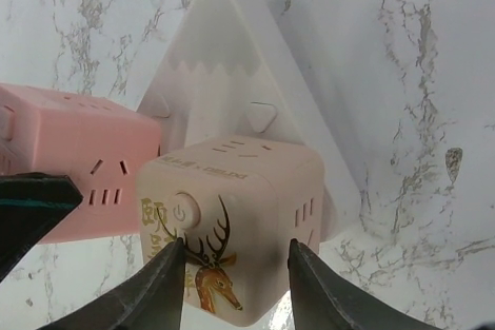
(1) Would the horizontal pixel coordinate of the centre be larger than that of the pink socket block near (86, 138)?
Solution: yes
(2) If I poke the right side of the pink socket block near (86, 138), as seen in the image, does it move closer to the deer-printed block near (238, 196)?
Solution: no
